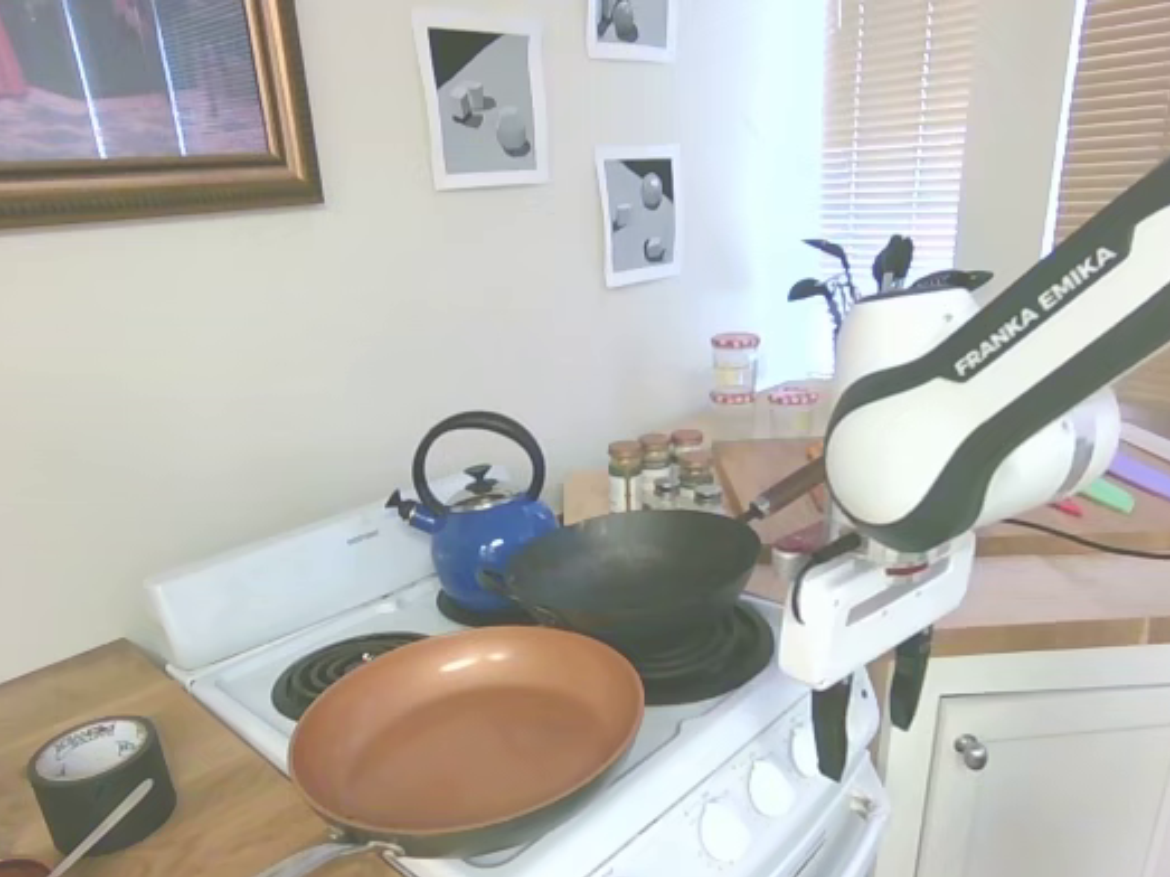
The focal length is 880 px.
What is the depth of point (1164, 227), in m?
0.355
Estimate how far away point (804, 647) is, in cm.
59.1
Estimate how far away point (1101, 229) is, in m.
0.373
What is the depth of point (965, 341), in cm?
42.5
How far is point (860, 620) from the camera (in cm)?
60.7
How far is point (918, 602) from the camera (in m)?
0.652
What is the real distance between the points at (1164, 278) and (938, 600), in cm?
35.2
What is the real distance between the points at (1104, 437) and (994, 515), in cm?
8.3
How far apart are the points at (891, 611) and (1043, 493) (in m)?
0.164
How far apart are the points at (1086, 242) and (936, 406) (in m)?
0.095
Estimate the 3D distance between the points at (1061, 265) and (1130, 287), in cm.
3.1
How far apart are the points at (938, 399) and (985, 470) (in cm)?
4.3
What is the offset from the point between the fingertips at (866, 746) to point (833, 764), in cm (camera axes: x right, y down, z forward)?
-3.7, 0.6, -3.1
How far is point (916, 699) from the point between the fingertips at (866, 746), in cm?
5.6
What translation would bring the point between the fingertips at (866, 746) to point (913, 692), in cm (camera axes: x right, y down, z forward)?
3.8, -4.2, 0.3
